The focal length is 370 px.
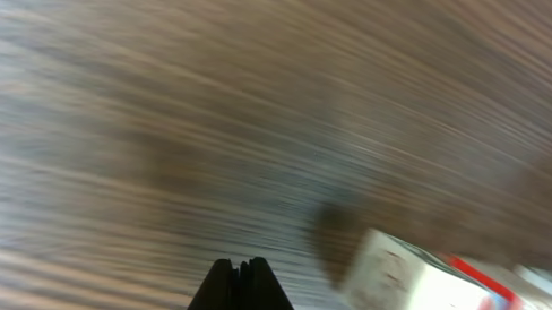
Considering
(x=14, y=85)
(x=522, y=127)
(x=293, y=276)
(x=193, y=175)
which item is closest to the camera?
(x=14, y=85)

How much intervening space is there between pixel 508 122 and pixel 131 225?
0.495 feet

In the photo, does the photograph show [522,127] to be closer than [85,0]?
No

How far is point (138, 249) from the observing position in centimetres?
10.9

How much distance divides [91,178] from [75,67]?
30mm

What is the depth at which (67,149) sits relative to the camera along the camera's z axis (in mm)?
95

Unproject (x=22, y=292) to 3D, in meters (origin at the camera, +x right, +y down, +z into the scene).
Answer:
(-0.073, 0.039, 0.099)

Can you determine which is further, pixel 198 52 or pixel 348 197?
pixel 348 197

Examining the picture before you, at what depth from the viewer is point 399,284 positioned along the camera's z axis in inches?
4.84

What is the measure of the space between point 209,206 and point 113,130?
3.7 cm

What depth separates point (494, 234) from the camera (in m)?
0.17

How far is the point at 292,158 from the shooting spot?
0.12 m

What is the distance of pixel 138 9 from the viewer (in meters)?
0.09

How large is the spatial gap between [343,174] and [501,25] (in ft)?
0.27

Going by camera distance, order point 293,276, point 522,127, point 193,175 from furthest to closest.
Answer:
point 522,127
point 293,276
point 193,175

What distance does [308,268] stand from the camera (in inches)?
5.36

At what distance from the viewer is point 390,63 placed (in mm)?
128

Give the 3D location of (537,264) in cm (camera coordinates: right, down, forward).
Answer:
(12.7, 5.3, 19.0)

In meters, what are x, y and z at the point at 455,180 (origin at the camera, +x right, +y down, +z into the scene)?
(0.072, 0.010, 0.154)

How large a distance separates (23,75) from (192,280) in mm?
78

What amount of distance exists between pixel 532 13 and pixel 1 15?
178 millimetres

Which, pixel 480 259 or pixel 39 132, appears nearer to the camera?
pixel 39 132

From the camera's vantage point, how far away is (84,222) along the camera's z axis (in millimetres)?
101
